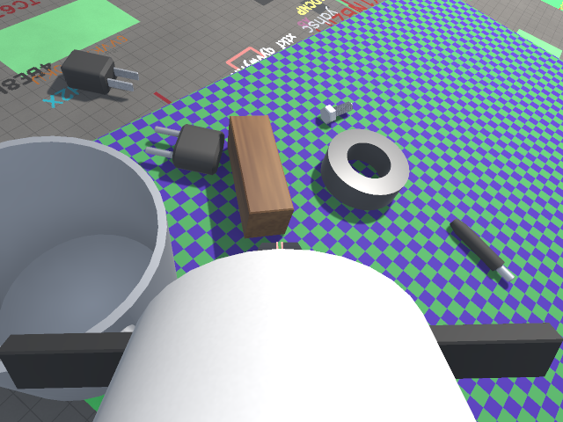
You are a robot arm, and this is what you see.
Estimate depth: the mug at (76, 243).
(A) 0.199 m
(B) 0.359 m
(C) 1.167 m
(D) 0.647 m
A

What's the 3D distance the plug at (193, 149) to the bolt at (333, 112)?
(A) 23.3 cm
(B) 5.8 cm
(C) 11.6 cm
C

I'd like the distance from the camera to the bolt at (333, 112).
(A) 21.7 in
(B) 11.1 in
B

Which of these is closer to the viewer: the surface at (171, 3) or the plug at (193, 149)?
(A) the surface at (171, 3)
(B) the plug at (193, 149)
B

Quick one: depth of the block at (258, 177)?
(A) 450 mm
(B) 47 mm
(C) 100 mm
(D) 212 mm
D

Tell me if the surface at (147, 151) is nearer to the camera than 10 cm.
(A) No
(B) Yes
A

